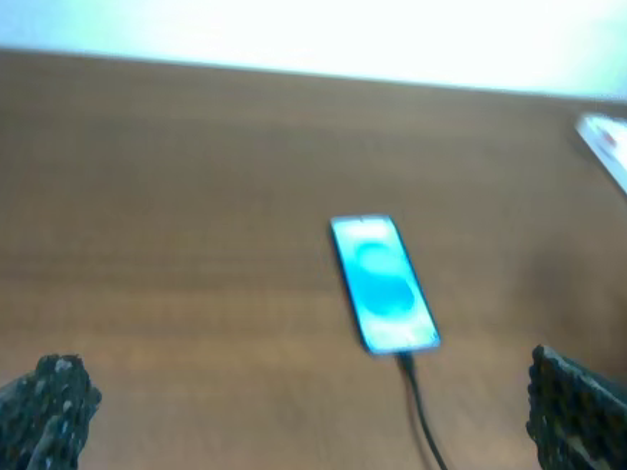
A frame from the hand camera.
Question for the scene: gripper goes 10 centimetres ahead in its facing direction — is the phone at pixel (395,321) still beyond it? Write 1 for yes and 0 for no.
1

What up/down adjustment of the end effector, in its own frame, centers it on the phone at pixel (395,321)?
down 21.6 centimetres

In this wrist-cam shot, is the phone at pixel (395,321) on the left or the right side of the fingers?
right

